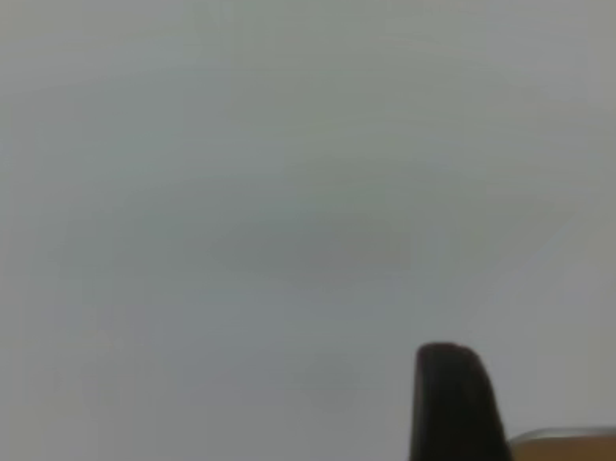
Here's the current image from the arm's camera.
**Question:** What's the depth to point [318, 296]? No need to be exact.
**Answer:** 47 cm.

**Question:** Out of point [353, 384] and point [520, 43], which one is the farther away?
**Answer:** Point [520, 43].

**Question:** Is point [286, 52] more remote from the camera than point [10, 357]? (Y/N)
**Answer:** Y.

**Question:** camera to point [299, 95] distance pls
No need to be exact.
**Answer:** 52 cm.

